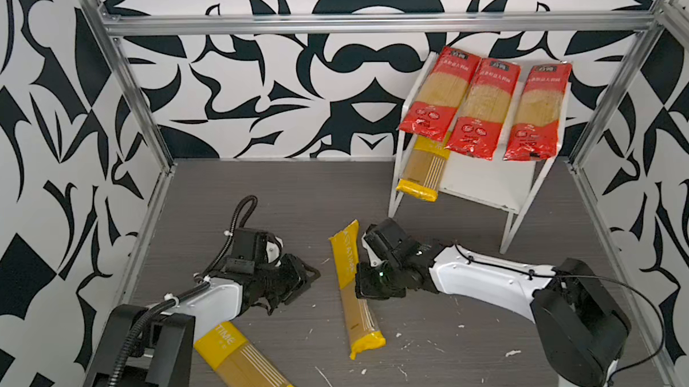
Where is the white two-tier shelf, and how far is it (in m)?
(507, 186), 0.964 m
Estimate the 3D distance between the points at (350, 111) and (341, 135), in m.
0.09
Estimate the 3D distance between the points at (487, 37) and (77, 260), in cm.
101.9
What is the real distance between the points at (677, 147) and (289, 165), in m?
0.94
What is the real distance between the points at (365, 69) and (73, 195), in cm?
70.3
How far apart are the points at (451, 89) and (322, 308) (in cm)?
54.1
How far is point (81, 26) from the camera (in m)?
0.92
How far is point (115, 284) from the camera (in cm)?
104.0
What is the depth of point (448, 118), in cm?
82.7
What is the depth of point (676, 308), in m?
0.91
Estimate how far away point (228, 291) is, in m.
0.64
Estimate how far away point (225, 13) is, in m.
0.96
